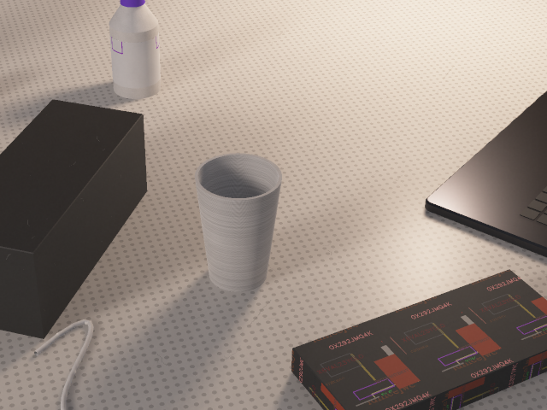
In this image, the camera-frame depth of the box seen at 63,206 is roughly 0.990 meters.
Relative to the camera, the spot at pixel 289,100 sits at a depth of 1.367 meters.
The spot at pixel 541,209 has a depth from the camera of 1.153 meters.
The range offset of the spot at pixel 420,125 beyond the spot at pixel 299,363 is 0.385 meters.
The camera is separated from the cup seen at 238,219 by 0.989 meters.
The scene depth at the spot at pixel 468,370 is 0.923 meters.
